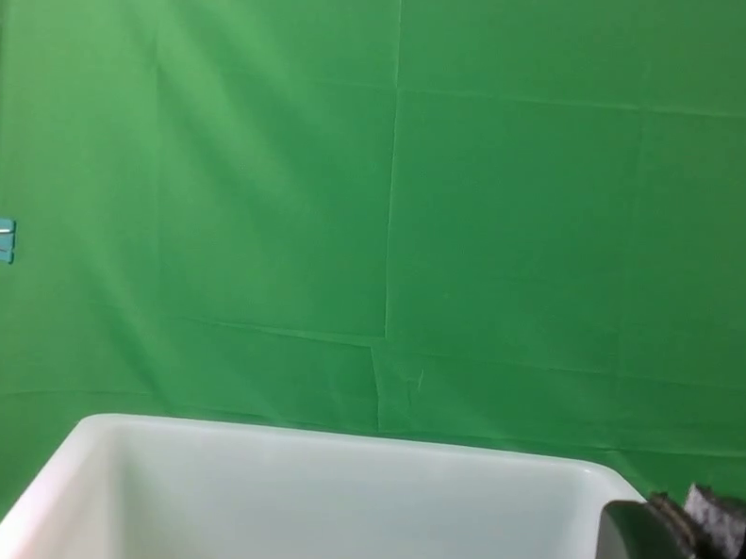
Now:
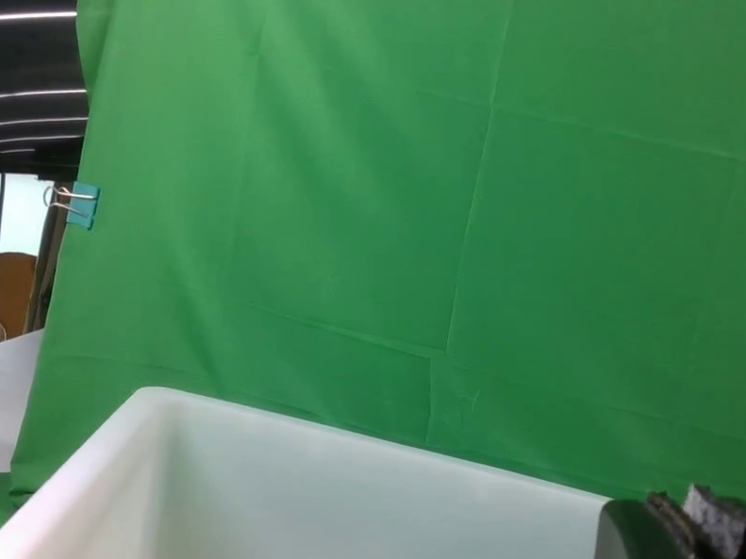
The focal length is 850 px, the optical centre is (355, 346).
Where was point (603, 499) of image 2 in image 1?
[562, 464]
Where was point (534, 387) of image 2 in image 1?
[476, 361]
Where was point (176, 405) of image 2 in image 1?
[123, 429]
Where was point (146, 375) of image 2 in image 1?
[89, 402]
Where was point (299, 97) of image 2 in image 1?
[203, 103]
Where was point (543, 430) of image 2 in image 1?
[491, 401]
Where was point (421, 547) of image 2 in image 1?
[385, 533]
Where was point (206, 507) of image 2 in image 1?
[167, 526]
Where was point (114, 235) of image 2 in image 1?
[37, 266]
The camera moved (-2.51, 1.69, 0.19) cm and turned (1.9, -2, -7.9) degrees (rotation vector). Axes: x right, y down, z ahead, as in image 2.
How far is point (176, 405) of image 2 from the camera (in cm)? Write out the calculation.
Same point in image 1: (123, 429)
Lens distortion: small
With the camera's turn undone = (123, 429) rotated by (-1.9, 2, 7.9) degrees = (143, 426)
Parallax in x = 143 - 176 = -33 px
Pixels from centre = 143 - 355 = -212 px
Depth = (focal length · move right - pixels from centre · move ahead) / parallax = (850 · (-2.51) - (-212) · 0.19) / (-33) = (-2133.5 - (-40.28)) / (-33) = -2093.22 / (-33) = 63.4 cm
